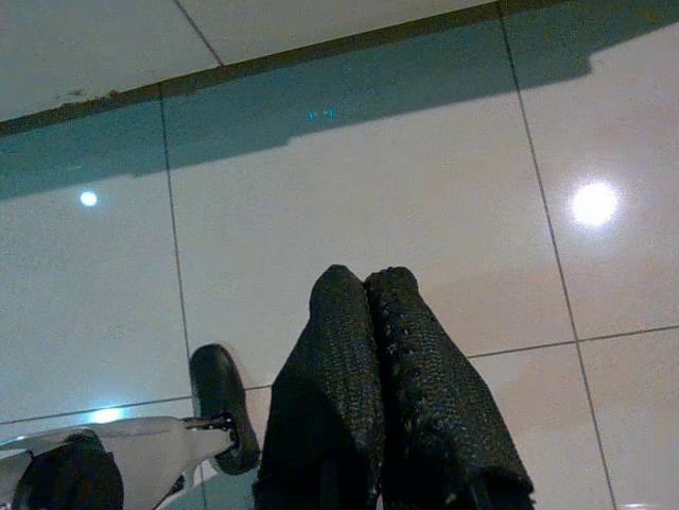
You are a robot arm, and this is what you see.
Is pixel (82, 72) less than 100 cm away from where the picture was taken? yep
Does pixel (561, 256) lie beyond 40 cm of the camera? yep
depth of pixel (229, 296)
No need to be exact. 66 cm
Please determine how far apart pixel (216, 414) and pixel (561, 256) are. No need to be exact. 53 cm
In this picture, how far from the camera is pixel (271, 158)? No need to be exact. 67 cm
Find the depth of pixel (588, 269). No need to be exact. 60 cm
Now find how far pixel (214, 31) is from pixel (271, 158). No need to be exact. 19 cm
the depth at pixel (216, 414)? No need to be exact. 60 cm
